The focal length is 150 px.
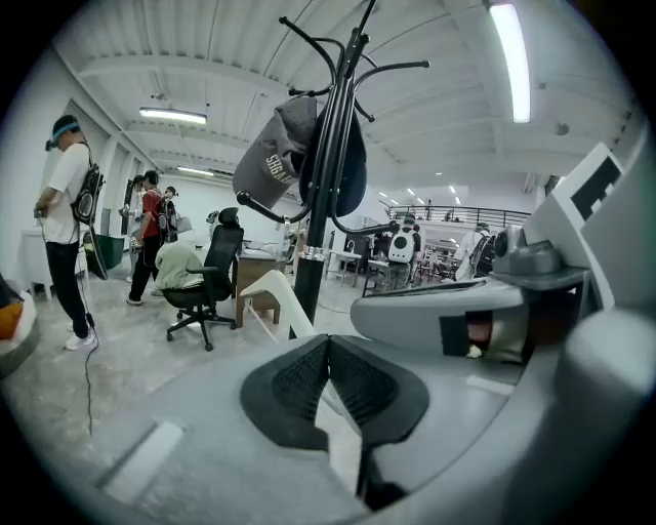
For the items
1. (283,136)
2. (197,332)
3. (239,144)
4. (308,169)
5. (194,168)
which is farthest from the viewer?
(194,168)

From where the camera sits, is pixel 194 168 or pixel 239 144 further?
pixel 194 168

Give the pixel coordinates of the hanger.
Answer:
[291, 304]

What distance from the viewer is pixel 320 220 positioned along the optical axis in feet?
0.934

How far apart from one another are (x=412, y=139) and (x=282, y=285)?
3.154m

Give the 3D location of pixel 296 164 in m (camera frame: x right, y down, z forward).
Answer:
(-0.060, -0.188, 0.271)

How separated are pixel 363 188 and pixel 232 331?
1761 millimetres

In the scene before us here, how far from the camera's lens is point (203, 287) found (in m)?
1.150

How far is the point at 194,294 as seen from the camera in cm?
104.5

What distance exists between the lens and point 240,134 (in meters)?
2.458

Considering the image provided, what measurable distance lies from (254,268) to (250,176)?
1321 millimetres

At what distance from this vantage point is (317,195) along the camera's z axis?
0.275 meters

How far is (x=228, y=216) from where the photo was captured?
1309 millimetres

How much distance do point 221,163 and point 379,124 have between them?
4.285m

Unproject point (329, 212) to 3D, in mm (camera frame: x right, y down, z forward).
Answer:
(3, -92, 286)

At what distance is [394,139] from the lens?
2.187m

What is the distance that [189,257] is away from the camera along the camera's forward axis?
114.3 cm

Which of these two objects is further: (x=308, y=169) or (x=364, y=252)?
(x=364, y=252)
